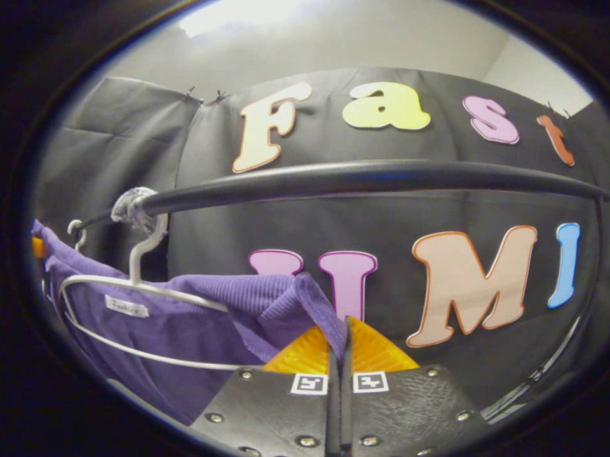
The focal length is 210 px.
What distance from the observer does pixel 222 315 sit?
160mm

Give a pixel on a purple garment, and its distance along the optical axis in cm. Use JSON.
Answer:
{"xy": [185, 331], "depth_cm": 14.9}

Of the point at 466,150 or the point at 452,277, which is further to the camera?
the point at 466,150

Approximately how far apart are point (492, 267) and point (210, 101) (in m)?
1.241

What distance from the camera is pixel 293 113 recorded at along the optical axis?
518 mm

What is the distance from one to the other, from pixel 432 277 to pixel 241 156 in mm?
604

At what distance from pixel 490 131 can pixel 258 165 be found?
26.65 inches

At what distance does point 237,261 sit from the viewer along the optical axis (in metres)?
0.492

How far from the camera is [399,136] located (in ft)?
1.366

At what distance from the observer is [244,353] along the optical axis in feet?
0.522

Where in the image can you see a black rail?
(375,178)

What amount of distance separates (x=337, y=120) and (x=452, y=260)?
0.477 meters

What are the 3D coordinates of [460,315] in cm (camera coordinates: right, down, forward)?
(32.2, 21.2, 30.1)

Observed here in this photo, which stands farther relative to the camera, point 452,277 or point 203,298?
point 452,277

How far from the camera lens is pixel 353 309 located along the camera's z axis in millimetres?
391

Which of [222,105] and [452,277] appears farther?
[222,105]

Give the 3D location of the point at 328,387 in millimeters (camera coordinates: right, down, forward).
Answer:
(6, 73, 58)

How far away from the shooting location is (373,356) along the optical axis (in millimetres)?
80

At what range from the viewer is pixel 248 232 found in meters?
0.498
